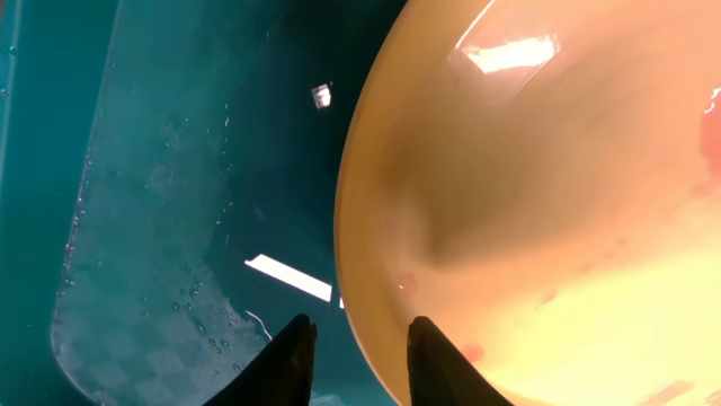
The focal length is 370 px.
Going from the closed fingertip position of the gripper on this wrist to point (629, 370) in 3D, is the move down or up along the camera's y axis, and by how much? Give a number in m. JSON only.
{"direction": "down", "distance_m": 0.025}

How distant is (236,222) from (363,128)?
0.05m

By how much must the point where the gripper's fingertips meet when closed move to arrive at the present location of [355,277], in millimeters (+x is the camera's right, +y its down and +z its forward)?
(-1, -12, 11)

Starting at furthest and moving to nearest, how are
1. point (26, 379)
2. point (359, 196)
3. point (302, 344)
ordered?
1. point (26, 379)
2. point (359, 196)
3. point (302, 344)

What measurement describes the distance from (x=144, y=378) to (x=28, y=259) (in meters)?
0.06

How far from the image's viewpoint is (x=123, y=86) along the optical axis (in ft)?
0.33

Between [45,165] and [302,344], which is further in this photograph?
[45,165]

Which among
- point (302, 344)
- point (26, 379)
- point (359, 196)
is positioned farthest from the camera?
point (26, 379)

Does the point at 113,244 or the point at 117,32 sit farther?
the point at 113,244

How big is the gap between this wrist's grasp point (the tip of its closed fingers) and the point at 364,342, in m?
0.02

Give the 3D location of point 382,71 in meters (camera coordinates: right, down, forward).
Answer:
(0.005, -0.034, 0.093)

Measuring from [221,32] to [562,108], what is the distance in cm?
9.2

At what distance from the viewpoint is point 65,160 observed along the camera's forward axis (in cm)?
10.5

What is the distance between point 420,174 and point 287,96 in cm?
4.2

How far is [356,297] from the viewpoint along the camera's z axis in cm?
10.8

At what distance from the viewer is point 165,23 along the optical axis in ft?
0.31

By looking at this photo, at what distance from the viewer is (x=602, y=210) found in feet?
0.34

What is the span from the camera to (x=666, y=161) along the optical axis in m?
0.10

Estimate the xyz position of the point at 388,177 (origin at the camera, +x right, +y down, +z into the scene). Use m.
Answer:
(0.007, -0.007, 0.102)

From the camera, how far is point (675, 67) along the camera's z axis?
0.305ft

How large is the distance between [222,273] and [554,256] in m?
0.10

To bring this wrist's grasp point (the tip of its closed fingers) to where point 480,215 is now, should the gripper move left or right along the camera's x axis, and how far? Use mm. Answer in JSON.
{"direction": "right", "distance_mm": 35}

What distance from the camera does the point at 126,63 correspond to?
3.82 inches

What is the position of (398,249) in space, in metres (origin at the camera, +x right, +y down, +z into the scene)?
(0.010, 0.013, 0.108)

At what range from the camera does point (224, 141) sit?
10.4 centimetres
